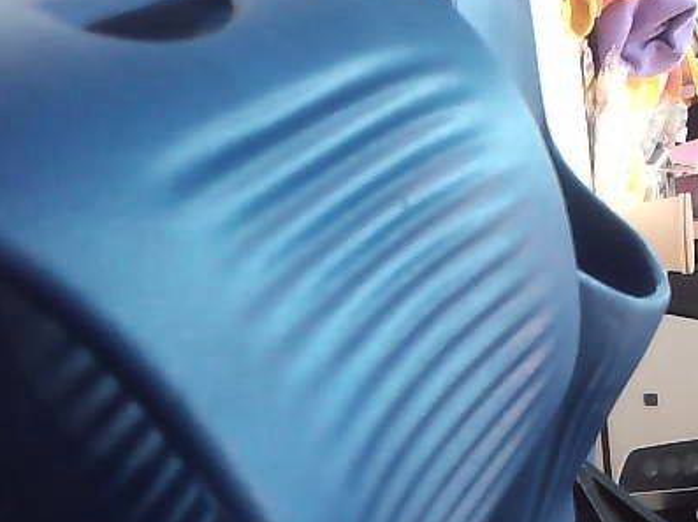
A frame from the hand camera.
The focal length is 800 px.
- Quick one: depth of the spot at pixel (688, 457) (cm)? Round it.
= 34
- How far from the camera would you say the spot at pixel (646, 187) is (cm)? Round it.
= 102
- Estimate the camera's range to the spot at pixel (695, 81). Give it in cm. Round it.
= 118
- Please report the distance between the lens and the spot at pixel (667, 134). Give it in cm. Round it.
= 123
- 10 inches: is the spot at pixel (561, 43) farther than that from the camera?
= Yes.
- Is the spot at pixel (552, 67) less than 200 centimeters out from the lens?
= Yes.
